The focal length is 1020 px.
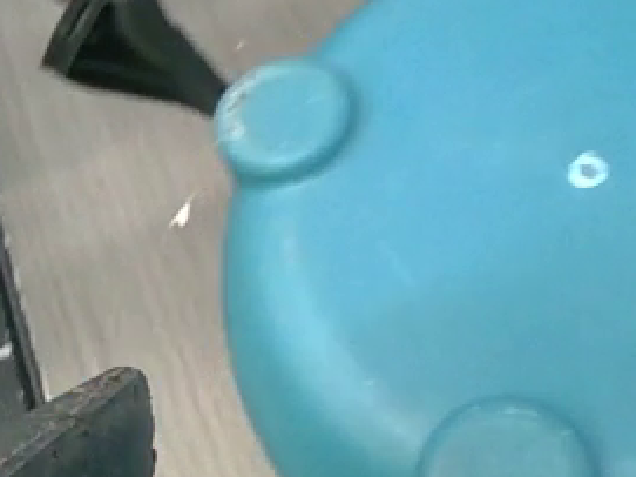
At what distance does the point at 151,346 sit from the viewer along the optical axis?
55.6cm

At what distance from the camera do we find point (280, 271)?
0.25m

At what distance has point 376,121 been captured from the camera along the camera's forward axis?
258mm

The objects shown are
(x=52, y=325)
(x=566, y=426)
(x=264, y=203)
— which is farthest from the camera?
(x=52, y=325)

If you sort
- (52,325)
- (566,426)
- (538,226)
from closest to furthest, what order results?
(566,426)
(538,226)
(52,325)

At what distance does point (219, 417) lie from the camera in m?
0.53

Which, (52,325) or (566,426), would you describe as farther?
(52,325)

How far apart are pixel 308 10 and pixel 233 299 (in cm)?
41.6

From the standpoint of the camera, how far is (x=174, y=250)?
58.3 centimetres

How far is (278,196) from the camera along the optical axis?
257 mm

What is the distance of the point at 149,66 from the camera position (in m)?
0.42

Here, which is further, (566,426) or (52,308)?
(52,308)

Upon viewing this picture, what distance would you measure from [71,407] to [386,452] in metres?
0.10

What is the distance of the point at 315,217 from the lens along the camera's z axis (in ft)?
0.82

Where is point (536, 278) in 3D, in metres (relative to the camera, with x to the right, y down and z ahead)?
(0.050, 0.009, 0.226)

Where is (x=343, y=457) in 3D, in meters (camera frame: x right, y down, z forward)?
(0.006, 0.049, 0.228)

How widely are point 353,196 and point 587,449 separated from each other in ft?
0.28

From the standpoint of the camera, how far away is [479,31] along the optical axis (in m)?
0.26

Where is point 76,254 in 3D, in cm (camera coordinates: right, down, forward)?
(-13.3, 1.0, 59.7)

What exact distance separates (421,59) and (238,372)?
0.09m

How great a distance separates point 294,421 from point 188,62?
0.22 meters

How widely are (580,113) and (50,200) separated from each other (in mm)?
435

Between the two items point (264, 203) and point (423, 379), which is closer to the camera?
point (423, 379)
